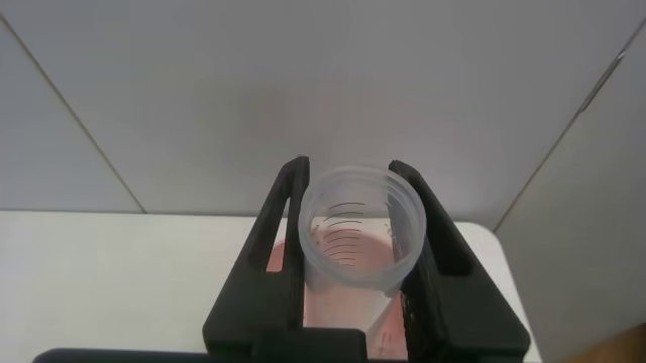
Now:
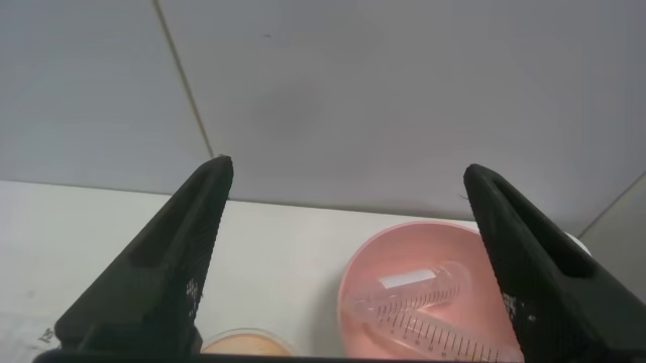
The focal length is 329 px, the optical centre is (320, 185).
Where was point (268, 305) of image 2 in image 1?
[182, 323]
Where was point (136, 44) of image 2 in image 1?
[0, 57]
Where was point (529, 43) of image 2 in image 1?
[412, 46]
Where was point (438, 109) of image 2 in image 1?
[338, 114]
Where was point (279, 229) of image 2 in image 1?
[200, 241]
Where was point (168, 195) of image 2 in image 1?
[85, 211]
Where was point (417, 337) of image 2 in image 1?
hidden
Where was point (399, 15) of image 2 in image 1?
[273, 21]
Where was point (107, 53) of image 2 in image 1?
out of view
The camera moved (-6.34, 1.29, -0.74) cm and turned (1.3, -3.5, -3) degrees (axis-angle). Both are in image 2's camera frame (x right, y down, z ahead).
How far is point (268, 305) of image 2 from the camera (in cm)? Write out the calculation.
In image 1: (182, 323)
Lens distortion: small
Corrected for the turn = (182, 323) rotated by (-1.3, 3.5, 3) degrees = (197, 322)
Parallax in x = 197 − 268 = -71 px
Pixels from centre = 197 − 320 = -123 px
Depth = (focal length × move right − pixels from centre × move ahead) / parallax = (329 × (-6.34) − (-123) × (-0.74)) / (-71) = (-2085.86 − 91.02) / (-71) = -2176.88 / (-71) = 30.7 cm
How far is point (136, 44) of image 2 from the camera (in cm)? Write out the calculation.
In image 1: (0, 57)
Lens distortion: small
Corrected for the turn = (0, 57) rotated by (-1.3, 3.5, 3) degrees = (46, 57)
Parallax in x = 46 − 136 = -90 px
Pixels from centre = 46 − 320 = -274 px
Depth = (focal length × move right − pixels from centre × move ahead) / parallax = (329 × (-6.34) − (-274) × (-0.74)) / (-90) = (-2085.86 − 202.76) / (-90) = -2288.62 / (-90) = 25.4 cm
